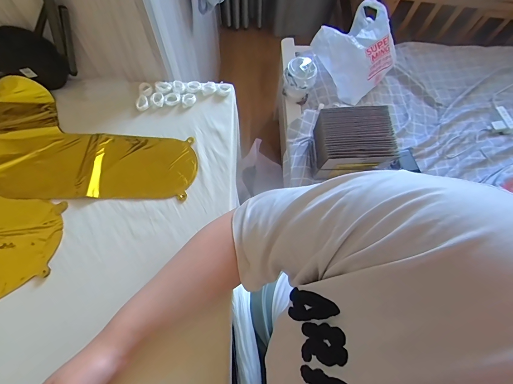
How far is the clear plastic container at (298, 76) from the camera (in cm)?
95.0
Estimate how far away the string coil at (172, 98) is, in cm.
55.7
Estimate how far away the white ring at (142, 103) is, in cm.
54.9
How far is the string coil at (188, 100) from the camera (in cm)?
55.7
